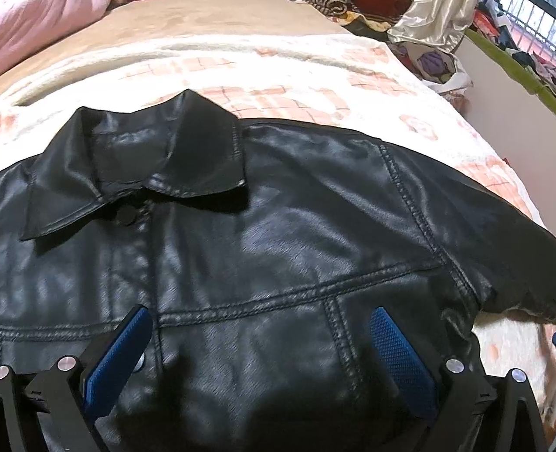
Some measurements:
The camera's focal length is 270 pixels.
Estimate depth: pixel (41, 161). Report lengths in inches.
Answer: about 6 inches
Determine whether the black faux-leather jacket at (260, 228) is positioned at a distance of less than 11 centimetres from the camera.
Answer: no
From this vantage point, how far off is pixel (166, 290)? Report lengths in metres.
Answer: about 0.15 metres
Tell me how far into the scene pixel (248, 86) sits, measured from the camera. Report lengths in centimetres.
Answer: about 31 centimetres
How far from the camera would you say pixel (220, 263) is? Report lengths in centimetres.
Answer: about 16 centimetres
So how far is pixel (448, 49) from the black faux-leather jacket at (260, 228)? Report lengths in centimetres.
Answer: about 181 centimetres
